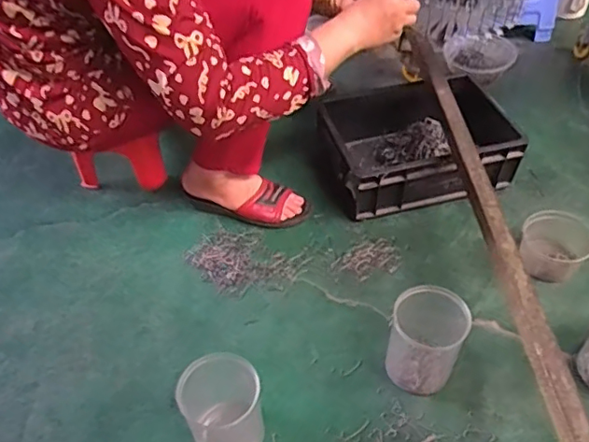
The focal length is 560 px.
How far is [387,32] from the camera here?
0.832m

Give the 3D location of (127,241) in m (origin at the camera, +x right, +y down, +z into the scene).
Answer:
(-0.312, 0.040, 1.042)

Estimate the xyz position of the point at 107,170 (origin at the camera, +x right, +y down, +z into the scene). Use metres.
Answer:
(-0.368, -0.097, 1.117)

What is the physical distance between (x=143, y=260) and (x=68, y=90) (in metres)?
0.311

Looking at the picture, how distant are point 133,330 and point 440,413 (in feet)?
1.639

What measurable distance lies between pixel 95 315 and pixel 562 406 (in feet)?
2.325

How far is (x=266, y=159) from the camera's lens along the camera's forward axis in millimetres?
1145

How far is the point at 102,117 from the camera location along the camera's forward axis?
2.799 feet

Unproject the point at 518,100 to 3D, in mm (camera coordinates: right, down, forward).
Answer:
(511, -271, 1305)

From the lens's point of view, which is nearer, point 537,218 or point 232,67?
point 232,67

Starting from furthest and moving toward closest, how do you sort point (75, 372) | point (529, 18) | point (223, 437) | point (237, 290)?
point (529, 18) > point (237, 290) > point (75, 372) > point (223, 437)

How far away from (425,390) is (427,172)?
0.394 meters

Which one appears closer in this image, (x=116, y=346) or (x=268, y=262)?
(x=116, y=346)

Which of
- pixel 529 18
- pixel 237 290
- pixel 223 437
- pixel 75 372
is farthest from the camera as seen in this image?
pixel 529 18

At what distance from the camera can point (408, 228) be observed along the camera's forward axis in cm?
104.1

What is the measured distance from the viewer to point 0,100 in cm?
91.3

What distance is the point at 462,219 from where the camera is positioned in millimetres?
1053

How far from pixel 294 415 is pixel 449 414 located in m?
0.224

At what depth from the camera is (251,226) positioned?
1063mm

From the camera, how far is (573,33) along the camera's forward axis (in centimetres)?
154.3

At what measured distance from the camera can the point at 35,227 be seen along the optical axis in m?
1.066

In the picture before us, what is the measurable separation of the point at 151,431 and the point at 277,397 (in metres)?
0.188

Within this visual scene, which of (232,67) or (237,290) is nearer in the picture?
(232,67)
